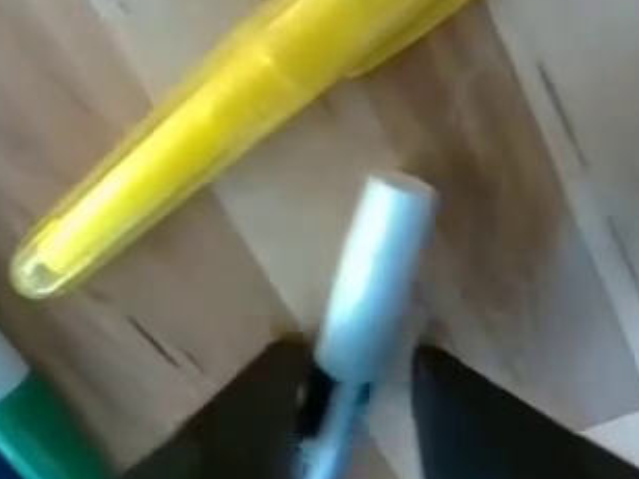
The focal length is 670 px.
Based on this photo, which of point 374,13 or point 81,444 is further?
point 81,444

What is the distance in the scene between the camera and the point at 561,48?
0.067m

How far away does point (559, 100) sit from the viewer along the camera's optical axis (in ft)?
0.229

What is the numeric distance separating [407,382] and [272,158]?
36mm

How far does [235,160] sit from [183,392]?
0.036 meters

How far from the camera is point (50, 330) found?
8.6 centimetres

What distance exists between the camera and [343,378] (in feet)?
0.278

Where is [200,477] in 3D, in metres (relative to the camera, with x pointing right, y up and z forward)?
(-0.011, -0.022, 0.062)

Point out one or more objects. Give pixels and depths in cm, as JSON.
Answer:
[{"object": "white pen", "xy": [359, 307], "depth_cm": 8.0}]

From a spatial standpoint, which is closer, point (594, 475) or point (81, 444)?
point (594, 475)

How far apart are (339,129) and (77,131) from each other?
29 mm

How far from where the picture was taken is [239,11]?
0.224 feet

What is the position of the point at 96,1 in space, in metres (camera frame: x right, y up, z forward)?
(-0.022, 0.024, 0.067)

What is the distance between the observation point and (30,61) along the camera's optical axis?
0.071 metres

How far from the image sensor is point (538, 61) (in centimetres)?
6.8

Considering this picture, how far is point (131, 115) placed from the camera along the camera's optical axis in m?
0.074

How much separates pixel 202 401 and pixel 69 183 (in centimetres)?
3.5
